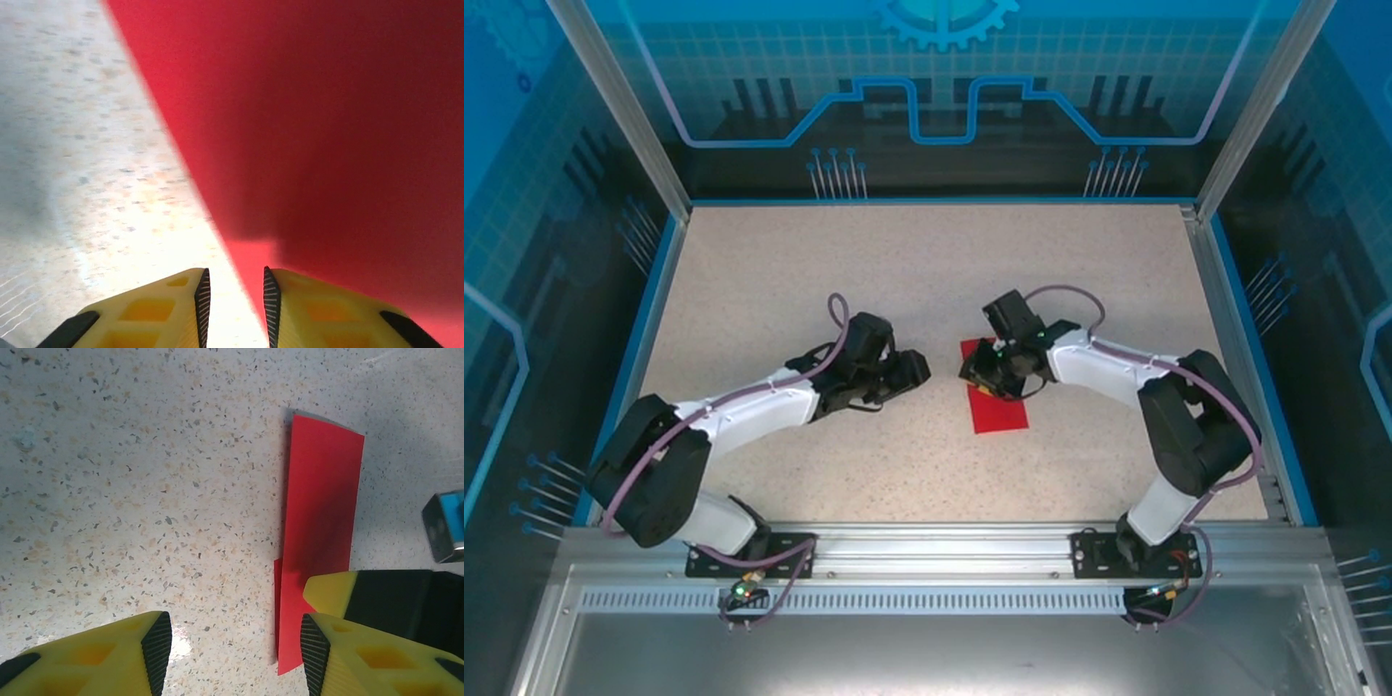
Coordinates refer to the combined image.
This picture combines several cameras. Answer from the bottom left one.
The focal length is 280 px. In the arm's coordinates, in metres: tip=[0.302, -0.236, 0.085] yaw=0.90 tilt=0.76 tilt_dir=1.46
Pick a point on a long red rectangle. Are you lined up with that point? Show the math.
Long red rectangle: pixel (323, 493)
Going straight down, the gripper lands at: (149, 574)
Error right in the picture: about 0.143 m
Error up in the picture: about 0.043 m
Picture right, in the arm's axes = (cos(yaw), sin(yaw)) = (cos(0.90), sin(0.90)) = (0.622, 0.783)
Picture up, in the arm's axes = (-sin(yaw), cos(yaw)) = (-0.783, 0.622)
Move = error right * picture right + error up * picture up = 0.143 * (0.622, 0.783) + 0.043 * (-0.783, 0.622) = (0.055, 0.139) m
New position = tip + move = (0.302, -0.236) + (0.055, 0.139) = (0.357, -0.097) m
Length of the move = sqrt(0.055^2 + 0.139^2) = 0.149 m
Lined up (within 0.02 m)? 0.149 >= 0.02, so no
